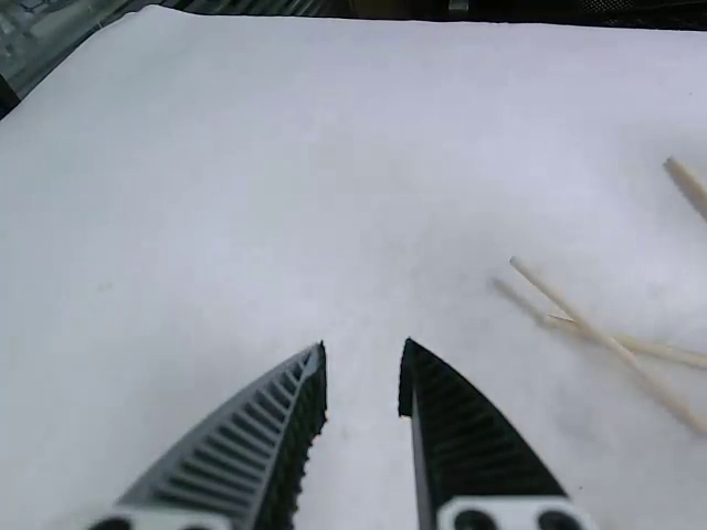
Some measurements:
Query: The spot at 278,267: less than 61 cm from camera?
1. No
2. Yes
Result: 2
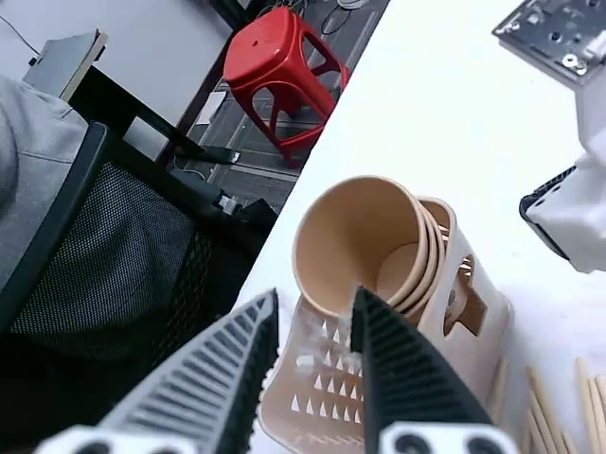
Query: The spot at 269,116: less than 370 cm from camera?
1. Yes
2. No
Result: 1
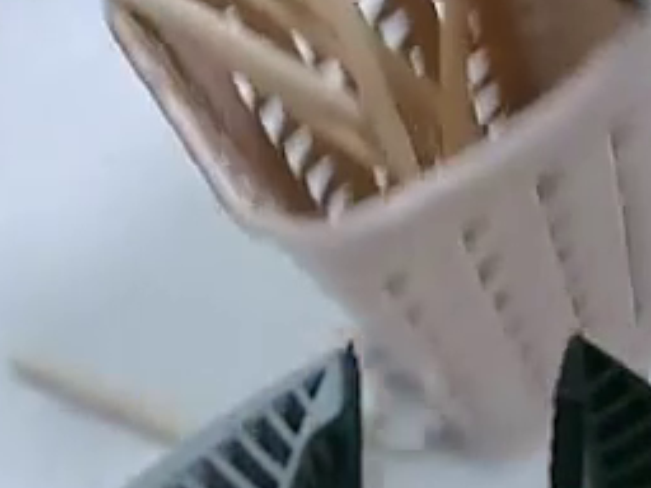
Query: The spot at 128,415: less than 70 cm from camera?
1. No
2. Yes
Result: 2
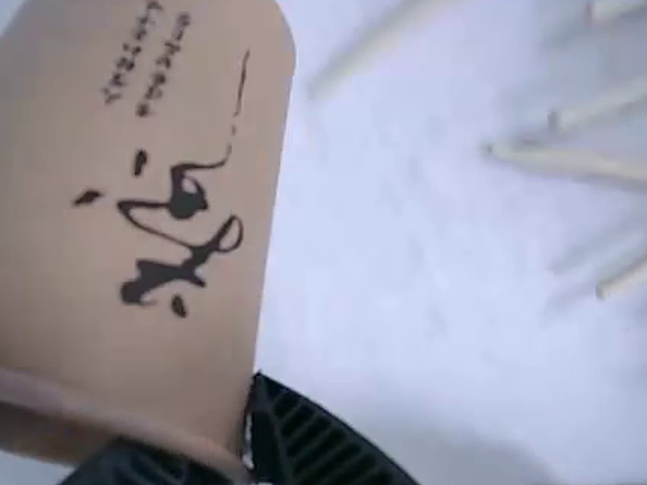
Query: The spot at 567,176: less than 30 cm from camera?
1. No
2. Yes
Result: 2
